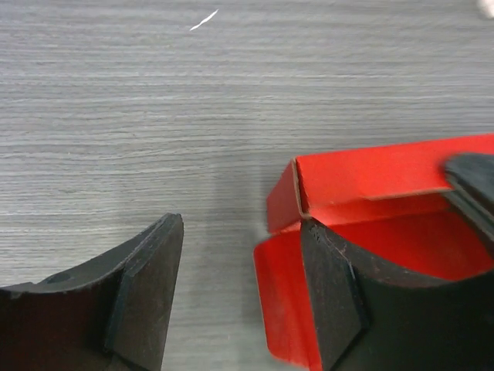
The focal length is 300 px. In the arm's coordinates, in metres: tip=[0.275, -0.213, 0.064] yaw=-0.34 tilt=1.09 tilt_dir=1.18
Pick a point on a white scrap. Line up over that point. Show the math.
White scrap: at (204, 21)
Where the gripper would land: (234, 231)
Offset right in the image ~ -0.024 m
Offset up in the image ~ 0.151 m
Image right, in the arm's axes = (cos(yaw), sin(yaw)) = (cos(-0.34), sin(-0.34)) = (0.943, -0.333)
Image up, in the arm's axes = (-sin(yaw), cos(yaw)) = (0.333, 0.943)
Move = offset right * image right + offset up * image up = -0.024 * (0.943, -0.333) + 0.151 * (0.333, 0.943) = (0.028, 0.150) m
Target = tip + move = (0.275, -0.213) + (0.028, 0.150) = (0.303, -0.063) m
Distance to move = sqrt(0.028**2 + 0.150**2) = 0.153 m
Already lined up (within 0.02 m)? 0.153 >= 0.02, so no
